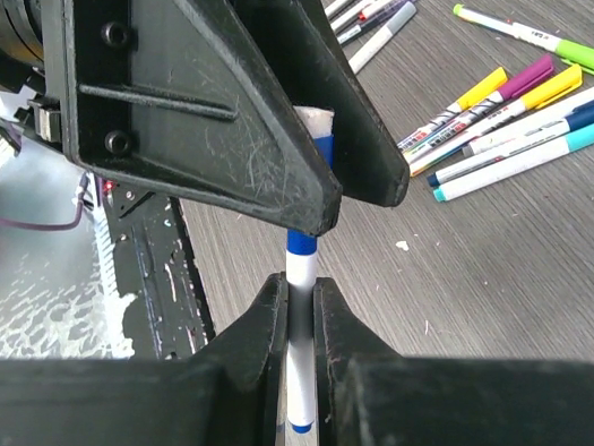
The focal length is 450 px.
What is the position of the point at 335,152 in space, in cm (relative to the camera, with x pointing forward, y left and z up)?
(13.8, -1.2, 2.2)

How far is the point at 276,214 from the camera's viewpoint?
0.356 ft

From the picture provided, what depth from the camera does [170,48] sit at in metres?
0.119

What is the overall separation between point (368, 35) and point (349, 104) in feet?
1.114

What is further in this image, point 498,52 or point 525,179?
point 498,52

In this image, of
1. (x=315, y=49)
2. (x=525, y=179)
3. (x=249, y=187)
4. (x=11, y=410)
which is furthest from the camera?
(x=525, y=179)

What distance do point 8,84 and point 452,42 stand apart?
328 mm

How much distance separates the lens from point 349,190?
0.453 ft

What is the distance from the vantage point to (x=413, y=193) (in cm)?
34.9

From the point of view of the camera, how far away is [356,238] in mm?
364

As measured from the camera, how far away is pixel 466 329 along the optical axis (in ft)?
0.960

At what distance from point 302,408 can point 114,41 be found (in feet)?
0.420

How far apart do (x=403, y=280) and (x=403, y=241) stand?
3.0 cm

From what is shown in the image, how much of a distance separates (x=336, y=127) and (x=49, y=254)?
613 millimetres

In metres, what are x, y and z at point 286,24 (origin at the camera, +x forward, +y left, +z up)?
(0.142, 0.003, 0.063)

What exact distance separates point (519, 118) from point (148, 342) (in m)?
0.396

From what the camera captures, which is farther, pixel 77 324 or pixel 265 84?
pixel 77 324

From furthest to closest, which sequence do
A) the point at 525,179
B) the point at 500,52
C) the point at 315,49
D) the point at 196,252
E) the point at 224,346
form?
the point at 196,252
the point at 500,52
the point at 525,179
the point at 315,49
the point at 224,346

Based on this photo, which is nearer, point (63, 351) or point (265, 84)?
point (265, 84)

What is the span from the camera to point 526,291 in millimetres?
280

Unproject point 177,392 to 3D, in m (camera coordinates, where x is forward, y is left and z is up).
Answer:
(0.035, 0.009, -0.013)

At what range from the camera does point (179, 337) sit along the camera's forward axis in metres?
0.437

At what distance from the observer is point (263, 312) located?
106 millimetres
